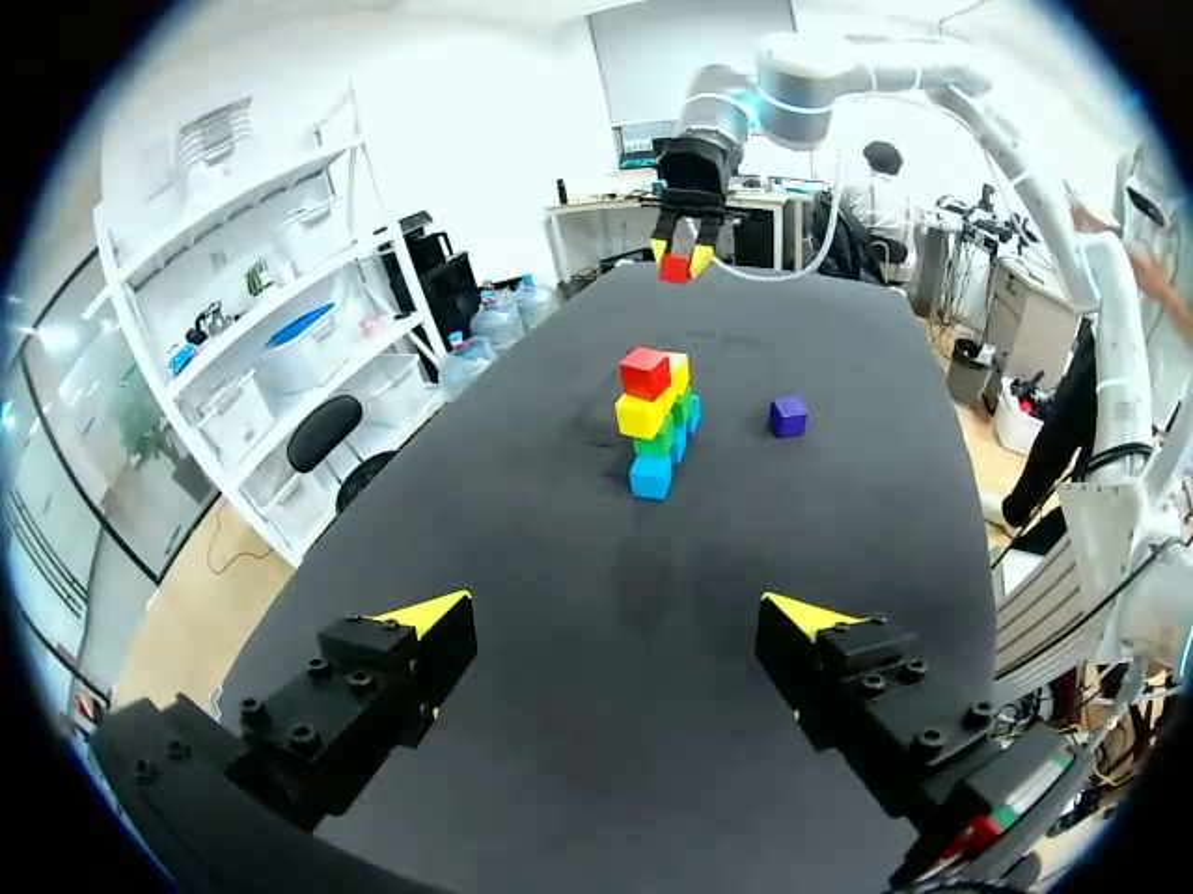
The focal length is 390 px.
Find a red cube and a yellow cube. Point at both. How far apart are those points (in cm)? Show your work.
Red cube: pixel (644, 367), depth ≈ 30.2 cm
Yellow cube: pixel (640, 418), depth ≈ 31.5 cm
Difference in the image plane ≈ 3.9 cm
Depth difference = 31.5 - 30.2 = 1.3 cm
Straight-line distance = √(difference in the image plane² + depth difference²) = √(3.9² + 1.3²) = 4.1 cm
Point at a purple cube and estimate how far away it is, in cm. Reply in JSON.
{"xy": [789, 410], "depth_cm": 37.2}
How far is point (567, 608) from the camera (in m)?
0.291
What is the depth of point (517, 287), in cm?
207.9
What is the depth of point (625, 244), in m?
3.256
